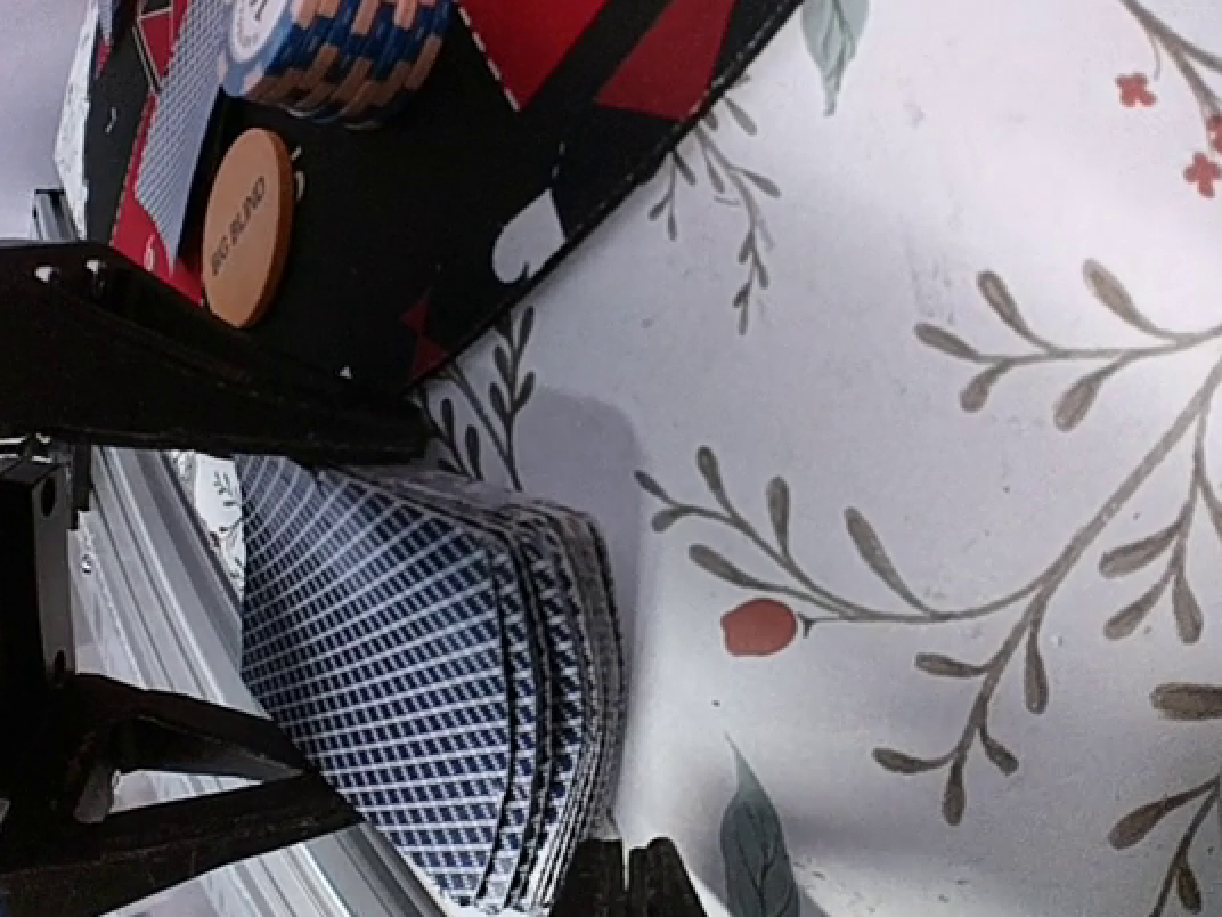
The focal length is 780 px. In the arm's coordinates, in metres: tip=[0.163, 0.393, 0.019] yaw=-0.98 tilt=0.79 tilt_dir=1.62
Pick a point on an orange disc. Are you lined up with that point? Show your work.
Orange disc: at (254, 195)
Where the gripper would land, going straight down: (672, 838)
Error right in the image: about -0.109 m
Error up in the image: about 0.113 m
Image right, in the arm's axes = (cos(yaw), sin(yaw)) = (cos(-0.98), sin(-0.98)) = (0.557, -0.830)
Image up, in the arm's axes = (-sin(yaw), cos(yaw)) = (0.830, 0.557)
Move = error right * image right + error up * image up = -0.109 * (0.557, -0.830) + 0.113 * (0.830, 0.557) = (0.033, 0.153) m
Goal = tip + move = (0.163, 0.393) + (0.033, 0.153) = (0.196, 0.546) m
Length of the move = sqrt(0.033^2 + 0.153^2) = 0.157 m
Lined up (within 0.02 m)? 0.157 >= 0.02, so no
